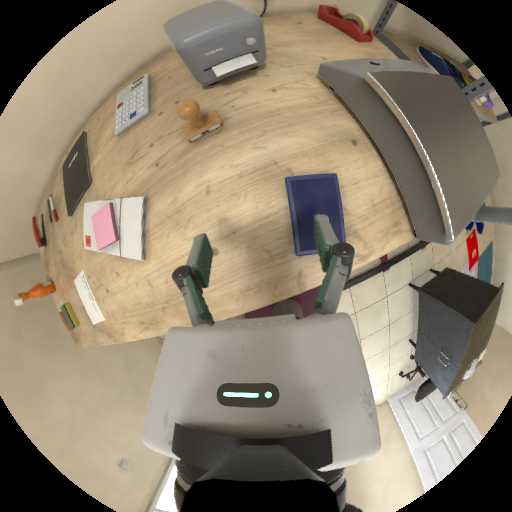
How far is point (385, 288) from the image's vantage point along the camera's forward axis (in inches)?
42.17

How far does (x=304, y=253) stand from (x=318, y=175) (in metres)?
0.109

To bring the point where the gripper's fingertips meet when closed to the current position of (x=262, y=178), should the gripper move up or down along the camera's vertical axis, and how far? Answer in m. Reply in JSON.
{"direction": "up", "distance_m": 0.093}

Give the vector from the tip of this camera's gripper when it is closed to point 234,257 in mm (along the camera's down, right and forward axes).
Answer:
(18, -36, 99)

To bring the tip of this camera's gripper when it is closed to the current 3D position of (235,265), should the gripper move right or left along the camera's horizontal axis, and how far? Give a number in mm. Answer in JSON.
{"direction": "left", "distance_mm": 35}

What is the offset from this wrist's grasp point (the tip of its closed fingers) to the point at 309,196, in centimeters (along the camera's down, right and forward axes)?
(-6.2, 6.6, 5.6)

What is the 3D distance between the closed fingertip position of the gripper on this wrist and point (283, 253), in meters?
0.097

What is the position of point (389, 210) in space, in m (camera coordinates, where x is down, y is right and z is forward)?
(-0.072, 0.211, 0.215)

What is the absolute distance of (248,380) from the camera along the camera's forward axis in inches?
1.76

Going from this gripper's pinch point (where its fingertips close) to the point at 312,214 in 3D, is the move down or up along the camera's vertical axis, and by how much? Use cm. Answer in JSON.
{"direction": "up", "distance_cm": 3.8}

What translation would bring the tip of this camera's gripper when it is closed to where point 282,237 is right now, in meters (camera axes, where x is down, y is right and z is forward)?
(-0.010, 0.033, 0.086)

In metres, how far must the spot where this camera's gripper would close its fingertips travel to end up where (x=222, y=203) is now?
0.117

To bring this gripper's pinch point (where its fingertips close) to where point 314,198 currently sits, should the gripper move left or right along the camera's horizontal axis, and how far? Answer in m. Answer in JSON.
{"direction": "right", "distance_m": 0.073}

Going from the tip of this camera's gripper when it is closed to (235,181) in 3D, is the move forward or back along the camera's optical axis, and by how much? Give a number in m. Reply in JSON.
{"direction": "forward", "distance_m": 0.077}

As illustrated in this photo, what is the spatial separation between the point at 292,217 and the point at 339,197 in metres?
0.073

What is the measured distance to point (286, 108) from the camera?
0.665ft

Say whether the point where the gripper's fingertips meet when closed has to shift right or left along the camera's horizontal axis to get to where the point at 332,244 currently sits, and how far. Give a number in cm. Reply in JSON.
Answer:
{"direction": "right", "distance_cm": 4.7}

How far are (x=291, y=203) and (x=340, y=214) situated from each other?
70mm

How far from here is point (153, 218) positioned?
0.259 metres

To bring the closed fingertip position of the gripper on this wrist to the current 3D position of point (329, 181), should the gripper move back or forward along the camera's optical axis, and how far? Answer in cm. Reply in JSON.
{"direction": "forward", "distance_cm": 4.9}
